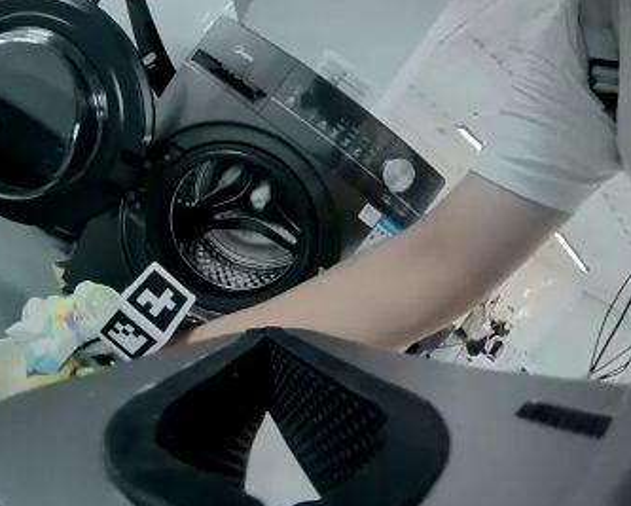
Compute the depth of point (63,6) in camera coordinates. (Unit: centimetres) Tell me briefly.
Close to 23.4 centimetres.

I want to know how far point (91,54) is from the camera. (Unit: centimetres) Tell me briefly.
30.5 centimetres from the camera.

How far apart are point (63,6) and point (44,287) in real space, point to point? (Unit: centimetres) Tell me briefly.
Looks like 69.9 centimetres.

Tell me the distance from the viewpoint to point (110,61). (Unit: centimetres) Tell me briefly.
Close to 33.1 centimetres.

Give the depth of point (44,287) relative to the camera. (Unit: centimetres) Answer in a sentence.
It's about 57.8 centimetres away.

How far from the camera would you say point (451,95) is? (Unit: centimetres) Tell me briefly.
Approximately 311.0 centimetres.

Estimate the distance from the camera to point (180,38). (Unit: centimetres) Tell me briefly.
Maybe 56.4 centimetres.

